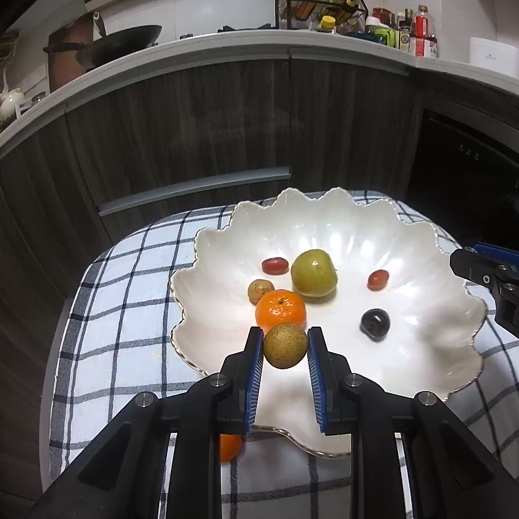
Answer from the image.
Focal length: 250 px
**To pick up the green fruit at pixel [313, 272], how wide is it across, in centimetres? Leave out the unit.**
4.2

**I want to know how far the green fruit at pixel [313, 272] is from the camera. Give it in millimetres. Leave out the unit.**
228

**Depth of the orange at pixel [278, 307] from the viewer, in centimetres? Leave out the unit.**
20.6

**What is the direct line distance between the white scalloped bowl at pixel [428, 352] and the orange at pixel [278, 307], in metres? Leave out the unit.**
0.147

